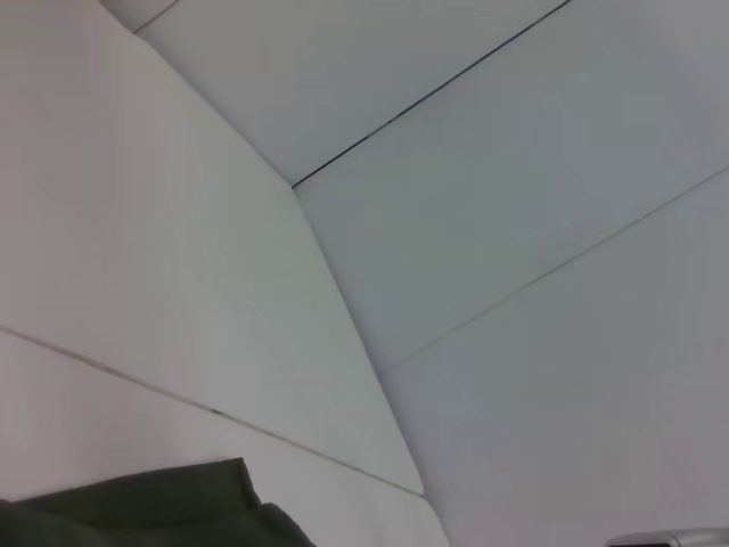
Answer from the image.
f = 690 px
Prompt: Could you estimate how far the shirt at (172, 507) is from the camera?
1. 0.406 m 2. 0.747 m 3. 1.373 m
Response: 1

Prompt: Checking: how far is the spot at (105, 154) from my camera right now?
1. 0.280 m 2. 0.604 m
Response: 2

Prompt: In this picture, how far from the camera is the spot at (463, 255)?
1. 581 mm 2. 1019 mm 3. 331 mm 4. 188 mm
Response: 2

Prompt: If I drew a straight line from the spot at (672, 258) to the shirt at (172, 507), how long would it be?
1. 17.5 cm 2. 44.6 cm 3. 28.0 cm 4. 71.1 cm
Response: 4

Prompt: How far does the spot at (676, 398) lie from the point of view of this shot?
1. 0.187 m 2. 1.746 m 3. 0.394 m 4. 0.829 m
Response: 4

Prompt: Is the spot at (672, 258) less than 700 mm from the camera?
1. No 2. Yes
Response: 1

